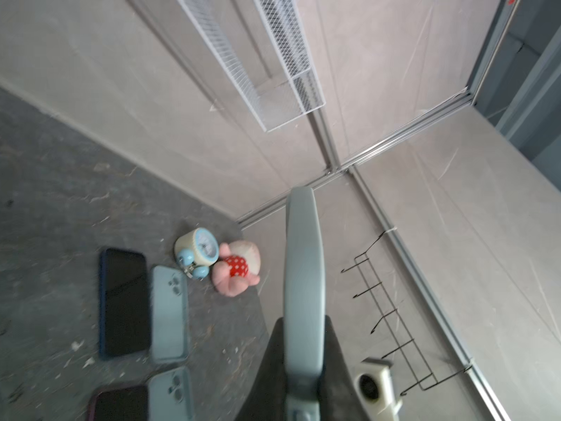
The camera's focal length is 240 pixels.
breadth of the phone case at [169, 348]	6.8 cm
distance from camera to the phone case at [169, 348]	39.0 cm
